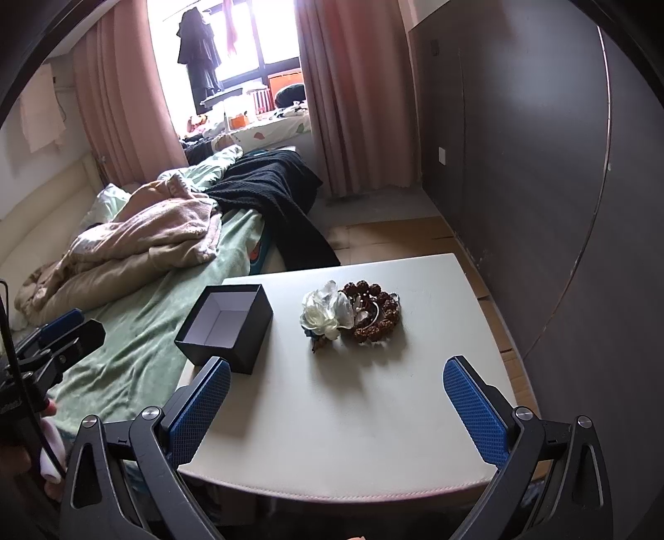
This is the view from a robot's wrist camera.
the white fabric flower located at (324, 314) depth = 312 mm
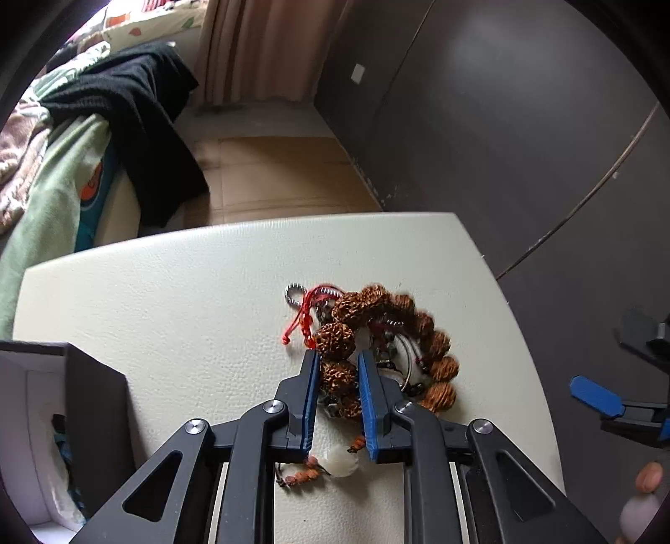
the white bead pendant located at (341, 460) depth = 113 mm
